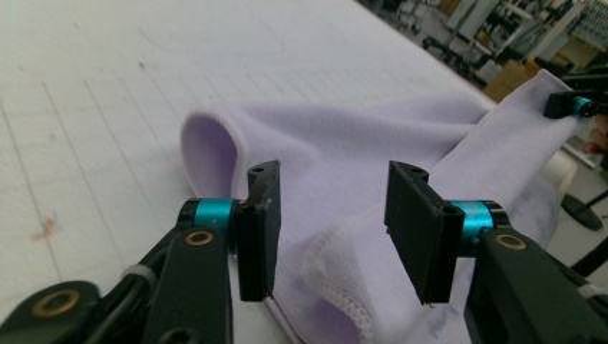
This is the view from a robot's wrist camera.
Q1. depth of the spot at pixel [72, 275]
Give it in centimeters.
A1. 11

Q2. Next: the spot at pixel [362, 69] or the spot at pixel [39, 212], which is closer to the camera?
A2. spot at pixel [39, 212]

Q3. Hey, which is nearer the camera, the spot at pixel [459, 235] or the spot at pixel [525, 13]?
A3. spot at pixel [459, 235]

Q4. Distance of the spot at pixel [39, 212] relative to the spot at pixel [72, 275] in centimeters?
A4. 3

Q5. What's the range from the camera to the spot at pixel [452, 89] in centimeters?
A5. 47

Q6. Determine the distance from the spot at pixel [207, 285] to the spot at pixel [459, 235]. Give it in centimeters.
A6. 6

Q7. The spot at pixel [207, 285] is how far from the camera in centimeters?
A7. 5

